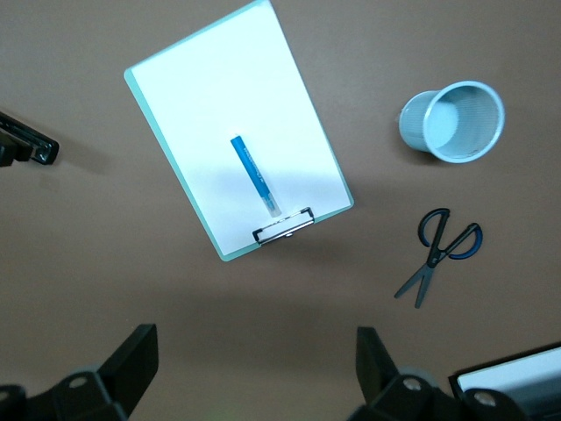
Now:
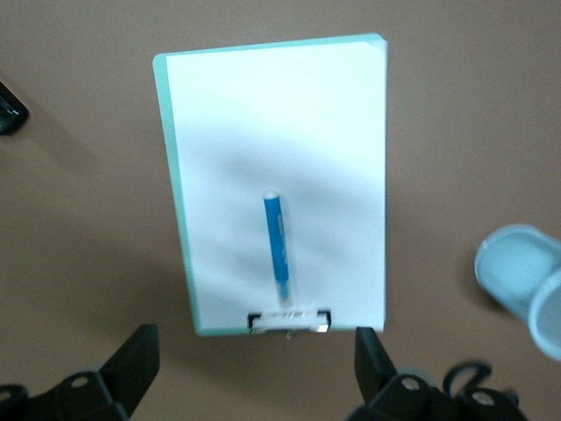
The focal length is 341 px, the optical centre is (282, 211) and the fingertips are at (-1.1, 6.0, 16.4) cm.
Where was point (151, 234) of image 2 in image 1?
[165, 197]
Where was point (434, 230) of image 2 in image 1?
[360, 118]
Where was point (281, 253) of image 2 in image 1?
[257, 175]
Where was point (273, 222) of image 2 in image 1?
[242, 154]
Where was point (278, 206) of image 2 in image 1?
[241, 142]
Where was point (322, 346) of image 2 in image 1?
[315, 237]
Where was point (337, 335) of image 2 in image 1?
[322, 225]
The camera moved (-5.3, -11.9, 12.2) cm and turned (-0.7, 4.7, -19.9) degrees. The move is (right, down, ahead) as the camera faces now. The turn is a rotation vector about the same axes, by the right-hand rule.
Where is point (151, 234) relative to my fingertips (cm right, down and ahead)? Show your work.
Match in image 1: (165, 197)
Lens distortion: small
Corrected for the turn = (165, 197) rotated by (0.7, -4.7, 19.9) degrees = (146, 147)
Parallax in y = 147 - 234 = -87 px
Pixels from centre = 147 - 211 = -64 px
Depth = (focal length * move down - pixels from centre * move ahead) / parallax = (341 * (-11.9) - (-64) * 12.2) / (-87) = (-4057.9 - (-780.8)) / (-87) = -3277.1 / (-87) = 37.7 cm
Right of the camera = (x - centre x) * depth / focal length = (151 - 282) * 37.7 / 341 = -14.5 cm
Down from the camera = (y - centre y) * depth / focal length = (234 - 211) * 37.7 / 341 = 2.5 cm
From the fingertips = (right, down, depth) - fingertips = (-14.5, 2.5, 37.7) - (-1.1, 6.0, 16.4) = (-13.4, -3.5, 21.3) cm
Would the fingertips close on that exact spot? no
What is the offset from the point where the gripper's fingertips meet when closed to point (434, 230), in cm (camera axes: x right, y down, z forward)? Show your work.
Match in image 1: (360, 118)
Lens distortion: small
Corrected for the turn = (360, 118) rotated by (0.7, -4.7, 19.9) degrees = (359, 142)
Parallax in y = 142 - 230 = -88 px
Pixels from centre = 142 - 211 = -69 px
Depth = (focal length * move down - pixels from centre * move ahead) / parallax = (341 * (-11.9) - (-69) * 12.2) / (-88) = (-4057.9 - (-841.8)) / (-88) = -3216.1 / (-88) = 36.5 cm
Right of the camera = (x - centre x) * depth / focal length = (434 - 282) * 36.5 / 341 = 16.3 cm
Down from the camera = (y - centre y) * depth / focal length = (230 - 211) * 36.5 / 341 = 2.0 cm
From the fingertips = (right, down, depth) - fingertips = (16.3, 2.0, 36.5) - (-1.1, 6.0, 16.4) = (17.4, -4.0, 20.1) cm
Would the fingertips close on that exact spot? no
